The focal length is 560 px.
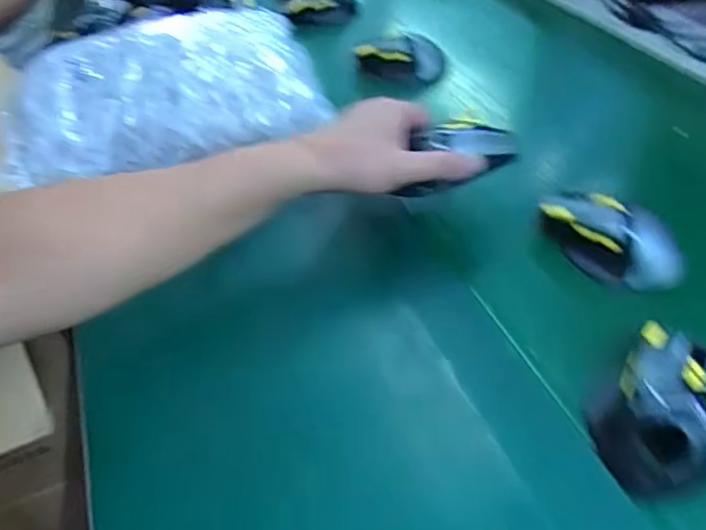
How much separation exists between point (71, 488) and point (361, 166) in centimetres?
59.3

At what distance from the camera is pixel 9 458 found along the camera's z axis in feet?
2.07

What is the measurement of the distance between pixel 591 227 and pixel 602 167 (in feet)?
1.48

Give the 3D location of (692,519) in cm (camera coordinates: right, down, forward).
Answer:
(19.2, 14.4, 31.8)

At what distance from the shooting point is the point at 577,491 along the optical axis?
13.92 inches

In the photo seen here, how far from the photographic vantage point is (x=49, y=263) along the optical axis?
0.36 m

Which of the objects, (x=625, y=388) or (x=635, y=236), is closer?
(x=625, y=388)

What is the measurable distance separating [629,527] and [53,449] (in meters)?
0.61

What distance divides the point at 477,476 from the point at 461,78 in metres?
0.51

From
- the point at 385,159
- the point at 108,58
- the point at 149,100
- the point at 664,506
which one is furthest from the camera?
the point at 108,58

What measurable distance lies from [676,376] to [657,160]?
1.657 ft

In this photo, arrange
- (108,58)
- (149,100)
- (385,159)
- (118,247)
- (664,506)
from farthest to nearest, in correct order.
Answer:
(108,58) → (149,100) → (385,159) → (118,247) → (664,506)

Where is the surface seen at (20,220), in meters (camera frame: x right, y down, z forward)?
(-0.210, -0.028, 0.349)

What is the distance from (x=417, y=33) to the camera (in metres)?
0.71

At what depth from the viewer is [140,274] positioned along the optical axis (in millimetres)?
393

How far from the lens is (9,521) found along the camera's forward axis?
2.297 feet

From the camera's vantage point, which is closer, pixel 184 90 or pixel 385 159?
pixel 385 159

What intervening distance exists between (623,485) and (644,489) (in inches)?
0.44

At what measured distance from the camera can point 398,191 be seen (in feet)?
1.45

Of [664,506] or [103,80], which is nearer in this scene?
[664,506]

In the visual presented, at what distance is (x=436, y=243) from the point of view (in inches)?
21.14

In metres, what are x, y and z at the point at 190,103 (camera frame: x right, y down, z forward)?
(-0.160, -0.160, 0.547)

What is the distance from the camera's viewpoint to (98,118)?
55.3 centimetres
